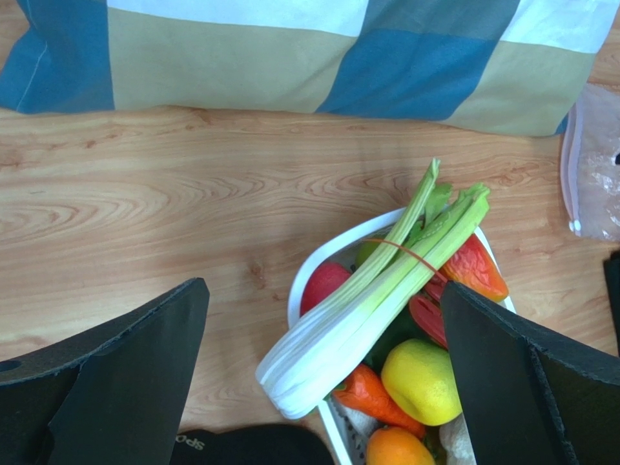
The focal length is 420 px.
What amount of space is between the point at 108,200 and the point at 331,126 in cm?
25.8

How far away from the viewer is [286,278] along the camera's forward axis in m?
0.47

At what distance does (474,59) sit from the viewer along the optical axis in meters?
0.42

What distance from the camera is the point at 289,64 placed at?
1.209ft

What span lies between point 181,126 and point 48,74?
0.403 ft

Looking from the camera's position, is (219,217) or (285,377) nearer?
(285,377)

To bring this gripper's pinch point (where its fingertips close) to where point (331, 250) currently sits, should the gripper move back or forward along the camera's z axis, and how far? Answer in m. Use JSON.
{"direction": "forward", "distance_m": 0.243}

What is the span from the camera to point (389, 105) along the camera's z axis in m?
0.45

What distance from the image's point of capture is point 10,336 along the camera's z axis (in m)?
0.38

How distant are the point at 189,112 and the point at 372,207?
0.23 m

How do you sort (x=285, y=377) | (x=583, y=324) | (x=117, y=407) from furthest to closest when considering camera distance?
(x=583, y=324)
(x=285, y=377)
(x=117, y=407)

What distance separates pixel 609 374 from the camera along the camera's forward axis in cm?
6.7

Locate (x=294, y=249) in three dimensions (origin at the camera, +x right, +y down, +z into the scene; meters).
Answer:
(-0.017, 0.019, 0.473)

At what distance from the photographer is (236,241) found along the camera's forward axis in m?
0.45

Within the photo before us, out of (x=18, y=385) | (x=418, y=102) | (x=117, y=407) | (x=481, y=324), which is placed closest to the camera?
(x=18, y=385)

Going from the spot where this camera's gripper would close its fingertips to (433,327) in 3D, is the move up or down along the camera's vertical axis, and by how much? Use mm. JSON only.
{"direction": "down", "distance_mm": 60}

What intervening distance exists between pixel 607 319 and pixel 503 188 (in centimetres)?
27.2

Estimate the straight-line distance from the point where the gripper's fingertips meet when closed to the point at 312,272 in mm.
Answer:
236

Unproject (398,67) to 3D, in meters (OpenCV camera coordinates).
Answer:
(0.086, -0.161, 0.405)

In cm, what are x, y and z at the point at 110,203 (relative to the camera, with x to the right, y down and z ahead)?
(-19.6, -2.9, 41.9)

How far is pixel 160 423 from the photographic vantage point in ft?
0.35

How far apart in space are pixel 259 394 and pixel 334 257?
16.6 centimetres

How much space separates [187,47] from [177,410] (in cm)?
29.4

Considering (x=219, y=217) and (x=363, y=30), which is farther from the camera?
(x=219, y=217)

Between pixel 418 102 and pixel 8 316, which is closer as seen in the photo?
pixel 8 316

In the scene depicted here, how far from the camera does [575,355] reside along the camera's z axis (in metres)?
0.08

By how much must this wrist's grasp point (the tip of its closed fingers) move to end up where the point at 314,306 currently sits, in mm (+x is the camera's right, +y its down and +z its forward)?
(-1, 43, 208)
